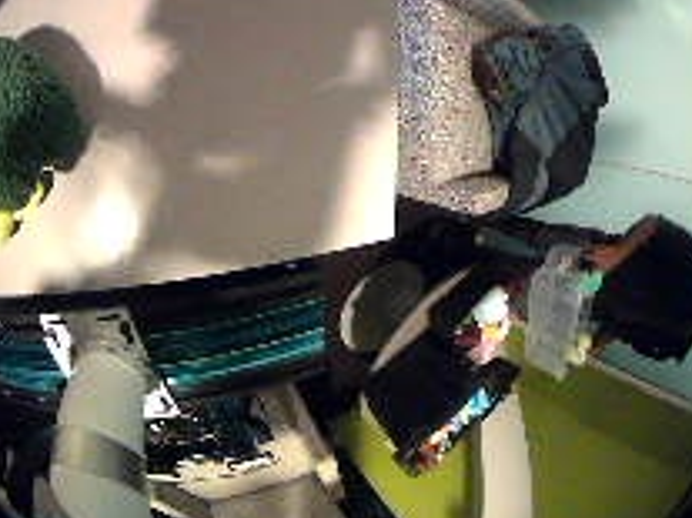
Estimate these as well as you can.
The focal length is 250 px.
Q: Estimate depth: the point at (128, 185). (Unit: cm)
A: Around 15.1 centimetres
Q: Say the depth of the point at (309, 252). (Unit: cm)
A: Around 25.7 centimetres
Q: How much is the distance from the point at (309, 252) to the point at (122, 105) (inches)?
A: Around 8.4 inches
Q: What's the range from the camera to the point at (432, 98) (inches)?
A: Around 25.3 inches
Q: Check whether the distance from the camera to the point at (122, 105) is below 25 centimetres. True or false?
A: True
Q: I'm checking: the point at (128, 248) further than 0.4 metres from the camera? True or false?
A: False
